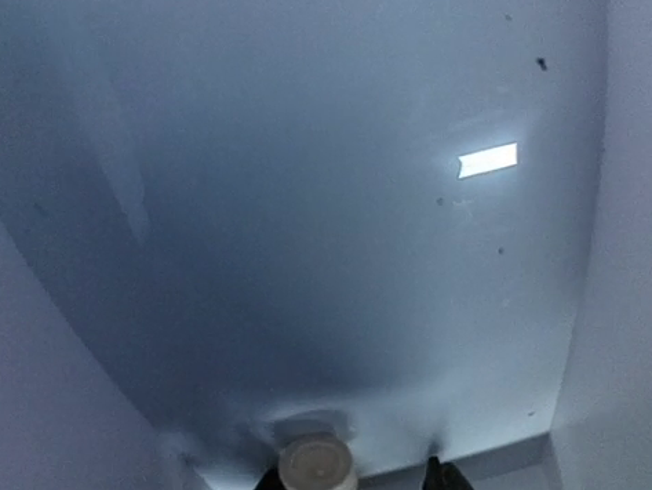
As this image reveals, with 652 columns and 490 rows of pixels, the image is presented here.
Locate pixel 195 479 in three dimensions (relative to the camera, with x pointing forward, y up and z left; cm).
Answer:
(9.1, -5.0, 2.9)

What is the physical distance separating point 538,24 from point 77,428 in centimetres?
8.2

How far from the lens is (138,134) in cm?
4.9

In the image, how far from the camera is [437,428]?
0.086 metres

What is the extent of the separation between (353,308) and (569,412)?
0.162ft

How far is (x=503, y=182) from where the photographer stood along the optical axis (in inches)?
2.10

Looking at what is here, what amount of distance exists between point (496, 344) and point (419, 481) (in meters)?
0.046

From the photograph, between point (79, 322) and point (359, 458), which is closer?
point (79, 322)

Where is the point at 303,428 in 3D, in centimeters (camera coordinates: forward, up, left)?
(8.3, -3.4, 0.4)

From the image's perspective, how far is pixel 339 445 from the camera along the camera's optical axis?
81 mm

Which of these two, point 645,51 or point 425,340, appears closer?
point 645,51

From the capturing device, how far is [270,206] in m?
0.056

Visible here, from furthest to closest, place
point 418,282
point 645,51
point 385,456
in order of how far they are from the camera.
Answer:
point 385,456
point 418,282
point 645,51

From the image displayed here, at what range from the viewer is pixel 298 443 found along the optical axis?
0.082 metres

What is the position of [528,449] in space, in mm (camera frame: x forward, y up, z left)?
(93, -46, -45)

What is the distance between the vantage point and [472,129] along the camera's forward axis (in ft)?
0.163

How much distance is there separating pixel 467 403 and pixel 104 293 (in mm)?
64

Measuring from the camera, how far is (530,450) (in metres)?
0.093

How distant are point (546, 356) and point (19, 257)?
85mm

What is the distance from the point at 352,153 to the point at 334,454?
2.19 inches

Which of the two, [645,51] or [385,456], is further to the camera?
[385,456]

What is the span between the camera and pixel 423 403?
80 mm

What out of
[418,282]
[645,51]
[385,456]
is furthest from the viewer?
[385,456]
